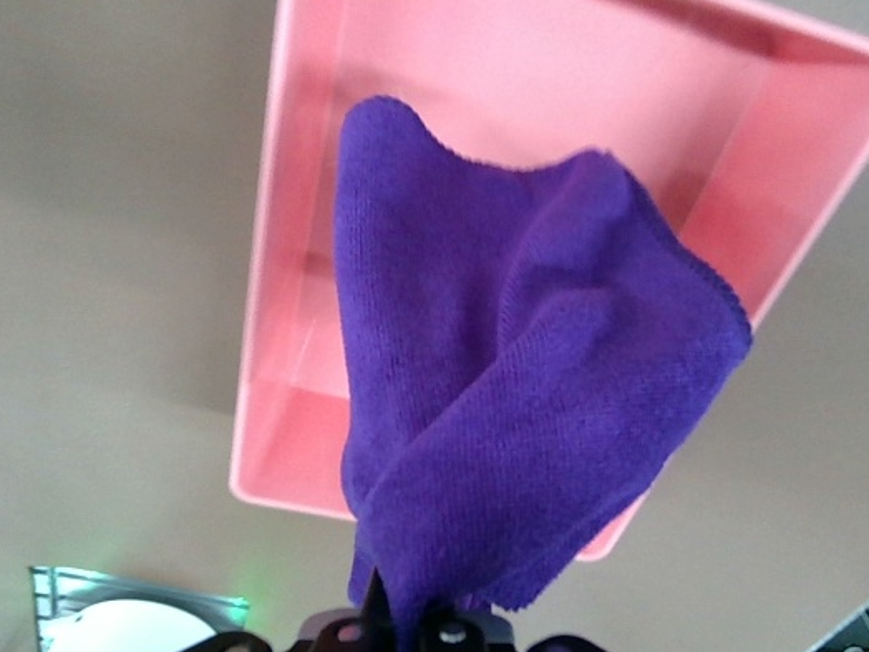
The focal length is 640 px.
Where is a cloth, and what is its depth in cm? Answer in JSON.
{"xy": [543, 340], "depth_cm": 13.6}
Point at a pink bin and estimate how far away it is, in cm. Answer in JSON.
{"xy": [748, 108], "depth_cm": 34.5}
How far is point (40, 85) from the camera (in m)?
0.33
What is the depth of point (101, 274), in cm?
39.9
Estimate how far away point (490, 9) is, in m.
0.31
